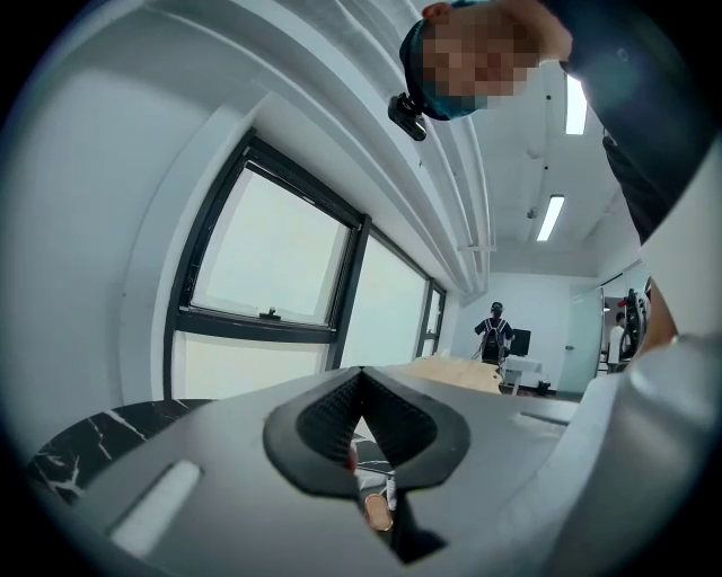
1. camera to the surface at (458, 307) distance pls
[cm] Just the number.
306.2
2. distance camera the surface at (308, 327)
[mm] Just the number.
972
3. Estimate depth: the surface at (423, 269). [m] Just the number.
2.251
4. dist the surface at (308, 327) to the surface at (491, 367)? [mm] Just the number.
1821
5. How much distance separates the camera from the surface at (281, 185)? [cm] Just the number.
75.8
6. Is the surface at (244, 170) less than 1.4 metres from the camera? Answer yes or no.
yes
